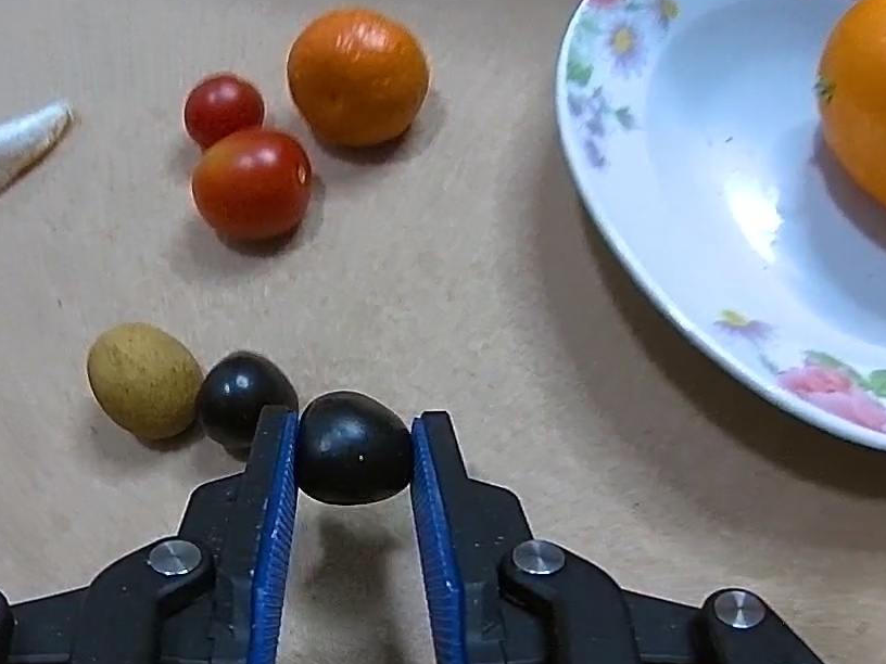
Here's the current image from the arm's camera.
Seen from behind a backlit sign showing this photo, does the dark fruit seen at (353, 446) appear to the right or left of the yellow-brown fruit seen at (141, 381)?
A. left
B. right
A

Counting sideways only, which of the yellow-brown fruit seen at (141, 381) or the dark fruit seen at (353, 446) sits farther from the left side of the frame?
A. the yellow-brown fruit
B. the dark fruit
B

